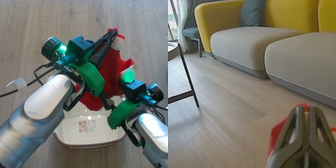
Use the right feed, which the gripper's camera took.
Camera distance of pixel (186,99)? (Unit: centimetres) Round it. It's roughly 189 centimetres from the lens.
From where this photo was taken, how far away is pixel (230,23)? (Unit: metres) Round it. 2.81 metres or so.
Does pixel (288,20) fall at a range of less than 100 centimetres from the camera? No.
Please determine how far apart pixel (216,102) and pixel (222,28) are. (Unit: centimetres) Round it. Straight line: 131 centimetres.
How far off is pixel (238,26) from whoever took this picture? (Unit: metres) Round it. Estimated at 2.85 metres.
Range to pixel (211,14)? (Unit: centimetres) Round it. I'd say 274 centimetres.
